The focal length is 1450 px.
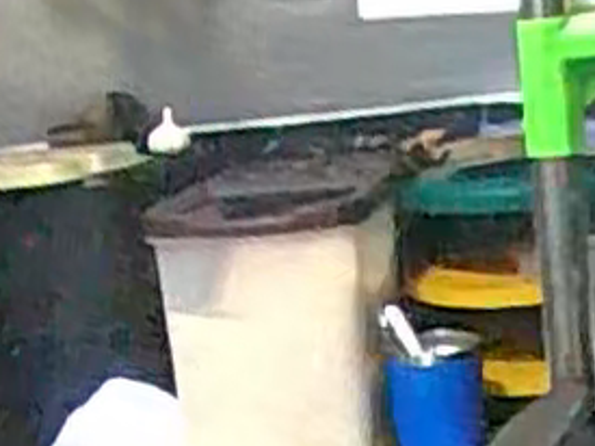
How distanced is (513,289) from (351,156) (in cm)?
29.7

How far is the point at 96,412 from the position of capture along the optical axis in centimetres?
146.8

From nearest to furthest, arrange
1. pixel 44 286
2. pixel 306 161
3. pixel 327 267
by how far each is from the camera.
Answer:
pixel 327 267, pixel 44 286, pixel 306 161

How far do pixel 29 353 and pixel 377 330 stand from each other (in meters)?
0.388

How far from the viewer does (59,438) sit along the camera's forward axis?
148.0 cm

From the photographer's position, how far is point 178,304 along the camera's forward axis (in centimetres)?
140.7

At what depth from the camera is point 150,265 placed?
4.629ft

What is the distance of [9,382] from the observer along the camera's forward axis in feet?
4.985

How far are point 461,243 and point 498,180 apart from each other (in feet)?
0.303

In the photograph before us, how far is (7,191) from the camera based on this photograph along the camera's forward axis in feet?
5.038

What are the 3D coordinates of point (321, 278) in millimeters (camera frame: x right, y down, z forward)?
(22, 52, 1364)

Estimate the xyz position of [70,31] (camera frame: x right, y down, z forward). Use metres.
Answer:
(-0.248, -0.209, 1.575)

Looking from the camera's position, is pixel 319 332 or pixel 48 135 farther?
pixel 48 135

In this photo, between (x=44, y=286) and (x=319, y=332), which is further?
(x=44, y=286)

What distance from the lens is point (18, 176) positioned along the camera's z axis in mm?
1537

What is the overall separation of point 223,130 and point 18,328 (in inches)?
14.28

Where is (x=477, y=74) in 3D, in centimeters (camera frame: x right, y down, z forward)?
(19.4, -16.0, 158.4)

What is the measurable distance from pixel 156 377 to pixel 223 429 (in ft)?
0.304

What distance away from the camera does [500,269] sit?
148.0cm

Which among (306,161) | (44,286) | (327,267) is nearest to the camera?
(327,267)

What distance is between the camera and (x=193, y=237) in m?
1.388

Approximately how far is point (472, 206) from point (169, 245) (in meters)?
0.307

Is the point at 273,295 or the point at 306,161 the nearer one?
the point at 273,295
